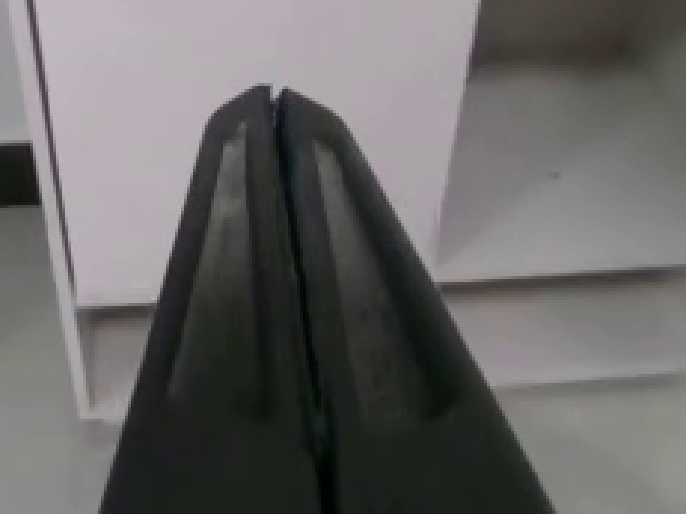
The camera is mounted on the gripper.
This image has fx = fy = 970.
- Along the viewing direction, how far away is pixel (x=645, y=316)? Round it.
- In this image, the depth of pixel (x=645, y=316) is roughly 79 centimetres.
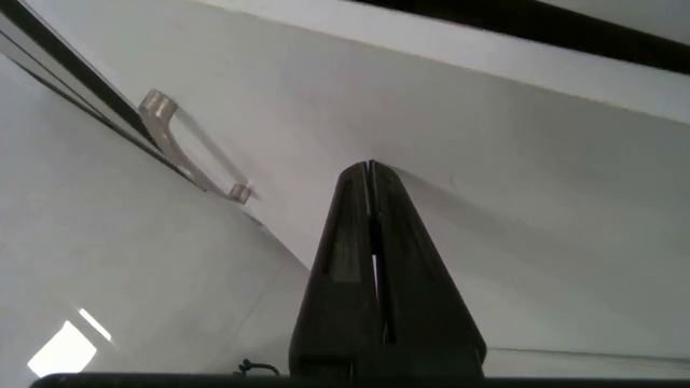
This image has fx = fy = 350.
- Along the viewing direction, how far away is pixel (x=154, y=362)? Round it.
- In this image, the depth of pixel (x=154, y=362) is roughly 78 centimetres.
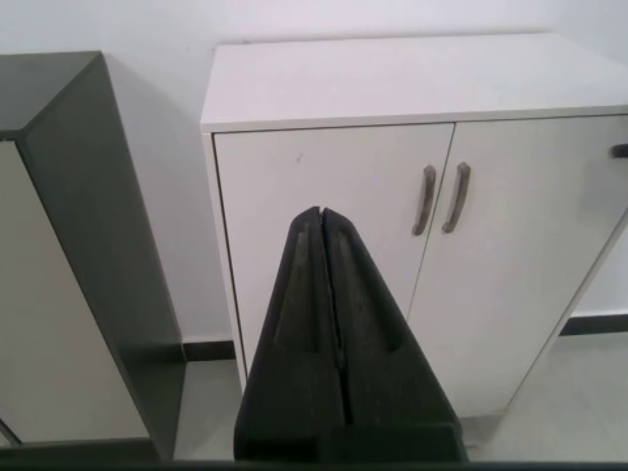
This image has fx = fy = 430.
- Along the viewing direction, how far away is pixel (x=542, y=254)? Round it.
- In this image, the depth of pixel (x=542, y=254) is roughly 56 centimetres.
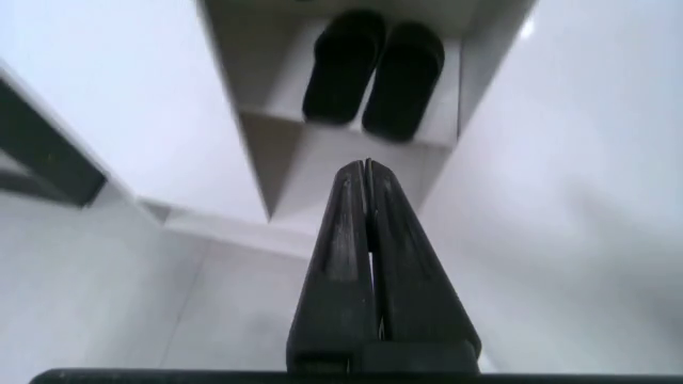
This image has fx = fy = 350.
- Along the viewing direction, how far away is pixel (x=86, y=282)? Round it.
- In this image, the depth of pixel (x=86, y=282) is roughly 71 centimetres.
